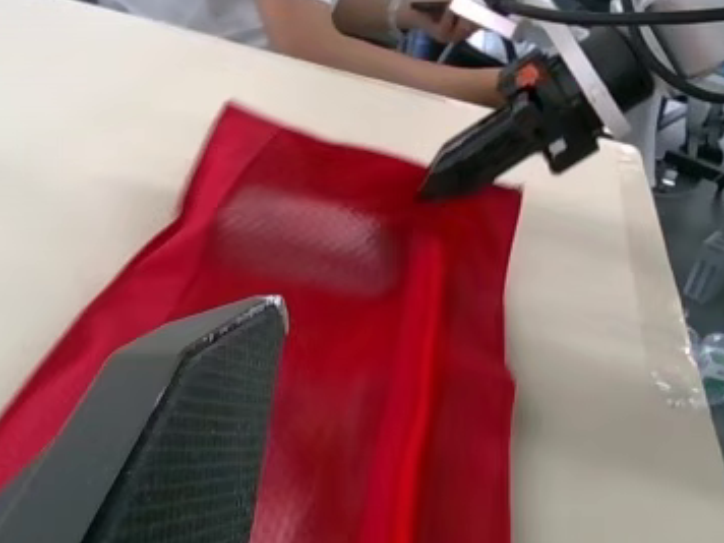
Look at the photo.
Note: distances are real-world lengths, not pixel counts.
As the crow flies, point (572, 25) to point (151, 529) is 34.4 centimetres.
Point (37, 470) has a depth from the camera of 6.8 centimetres.
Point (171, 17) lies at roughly 103.8 centimetres from the camera.
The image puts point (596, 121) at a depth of 38.1 centimetres.
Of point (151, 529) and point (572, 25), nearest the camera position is point (151, 529).
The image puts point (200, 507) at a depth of 7.9 centimetres.
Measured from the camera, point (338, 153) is 41.0 centimetres away.
